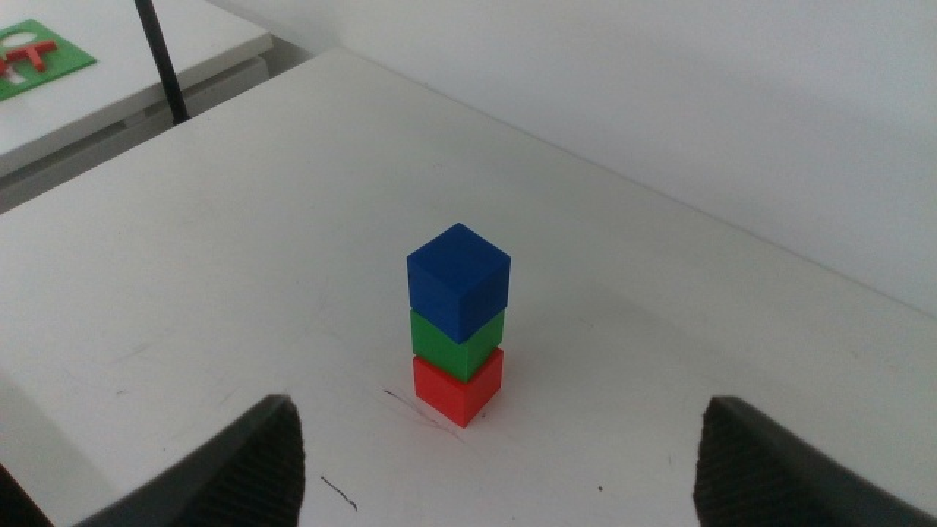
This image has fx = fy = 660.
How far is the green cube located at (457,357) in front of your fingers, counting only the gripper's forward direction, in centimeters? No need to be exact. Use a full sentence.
Counting only the direction the gripper points, the green cube located at (457,357) is ahead of the jaw tips by 31 cm.
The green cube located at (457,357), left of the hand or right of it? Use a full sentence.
To center on the green cube located at (457,357), the arm must translate left.
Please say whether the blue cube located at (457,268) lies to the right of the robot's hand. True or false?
false
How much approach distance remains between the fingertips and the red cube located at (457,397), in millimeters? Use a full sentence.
Looking down the gripper's axis, the fingertips are behind the red cube located at (457,397) by 326 mm.
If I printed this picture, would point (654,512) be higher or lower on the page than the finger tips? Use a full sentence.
Point (654,512) is lower in the picture.
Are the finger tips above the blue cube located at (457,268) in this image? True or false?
False.
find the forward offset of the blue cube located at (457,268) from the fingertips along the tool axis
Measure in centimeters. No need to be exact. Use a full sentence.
To be level with the blue cube located at (457,268), the gripper must still advance 30 cm.
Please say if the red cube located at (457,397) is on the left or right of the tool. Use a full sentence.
To reach the red cube located at (457,397), the hand has to go left.
